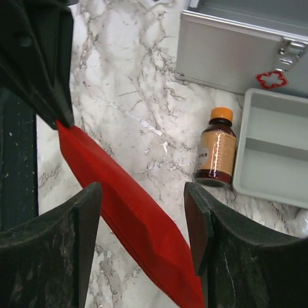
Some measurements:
**How much more must the gripper move forward for its fingers to be level with the brown medicine bottle located at column 217, row 151 in metres? Round it.**
Roughly 0.11 meters ahead of the tips.

**How far from the camera would you say the pouch located at column 135, row 219 is in metres? Round it.**
Close to 0.16 meters.

**how far forward along the approach axis is the tray located at column 294, row 161 relative to the finger tips
Use metres. Round it.**
Approximately 0.12 meters.

**How far laterally do the gripper fingers have to travel to be aligned with the brown medicine bottle located at column 217, row 151 in metres? Round it.**
Roughly 0.08 meters to the right for the brown medicine bottle located at column 217, row 151.

